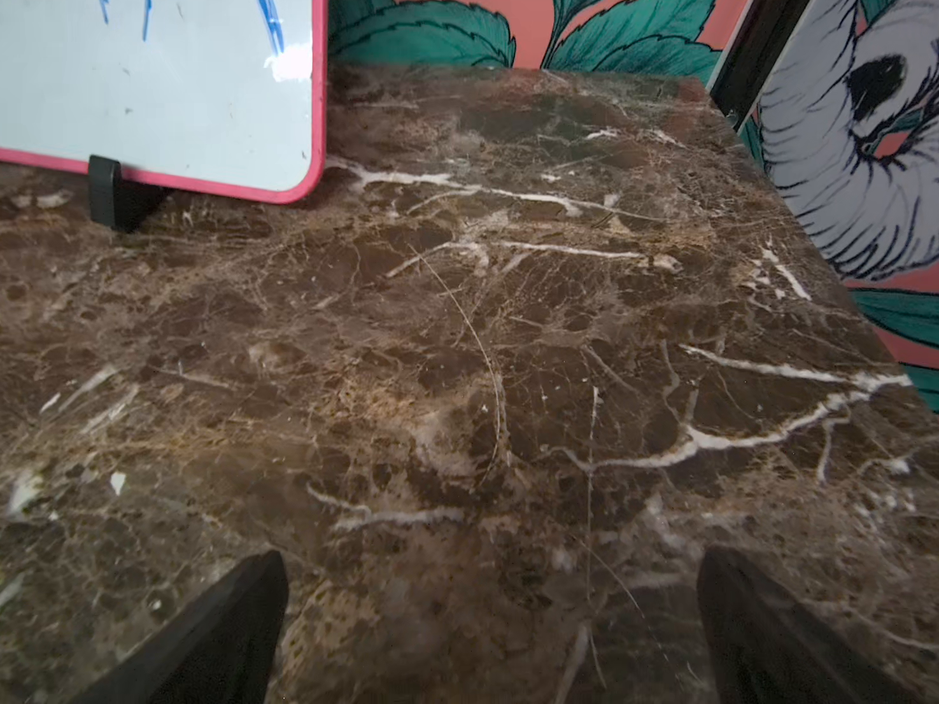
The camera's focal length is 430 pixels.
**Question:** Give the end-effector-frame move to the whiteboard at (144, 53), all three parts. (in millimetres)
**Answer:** Left 166 mm, up 109 mm, forward 177 mm

